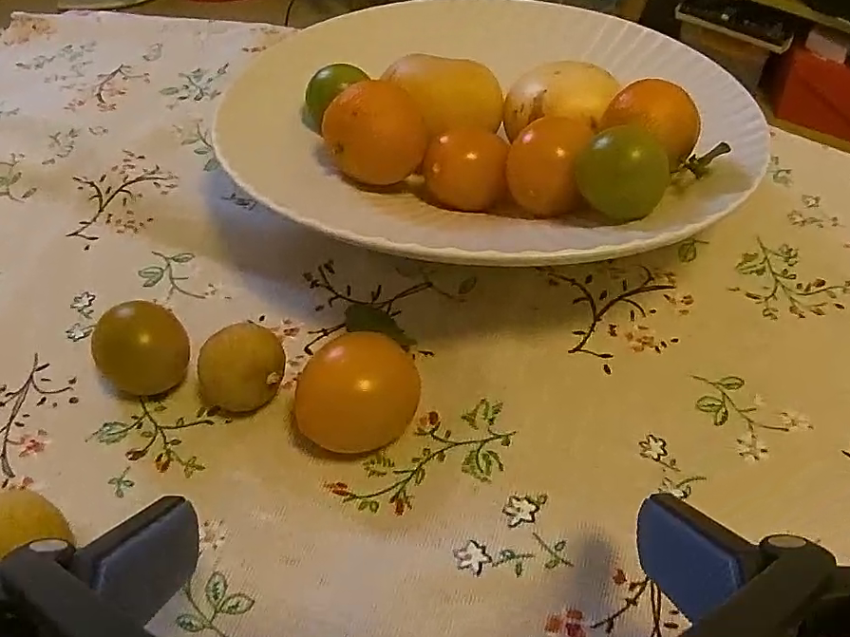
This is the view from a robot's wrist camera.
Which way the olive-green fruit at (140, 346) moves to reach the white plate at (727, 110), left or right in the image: right.
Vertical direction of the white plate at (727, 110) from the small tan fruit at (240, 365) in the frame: up
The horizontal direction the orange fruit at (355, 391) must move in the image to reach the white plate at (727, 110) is right.
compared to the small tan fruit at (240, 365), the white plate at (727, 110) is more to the right in this shot.
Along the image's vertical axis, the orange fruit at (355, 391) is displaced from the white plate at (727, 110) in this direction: down.
